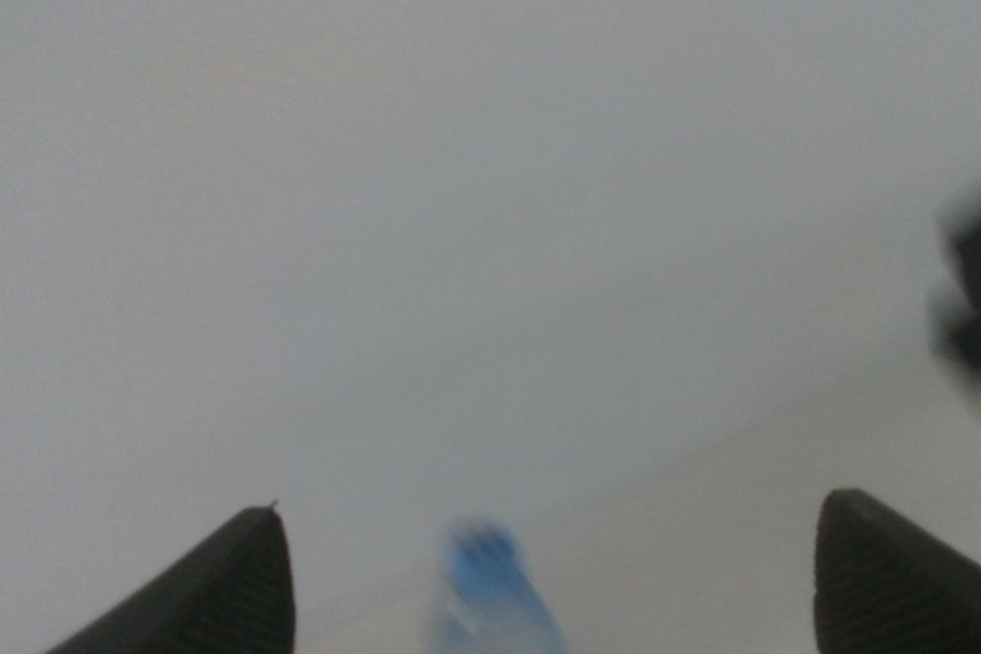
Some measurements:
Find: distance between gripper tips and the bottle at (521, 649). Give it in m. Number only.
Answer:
0.449
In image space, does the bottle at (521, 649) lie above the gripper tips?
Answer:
no
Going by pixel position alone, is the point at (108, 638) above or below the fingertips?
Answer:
below
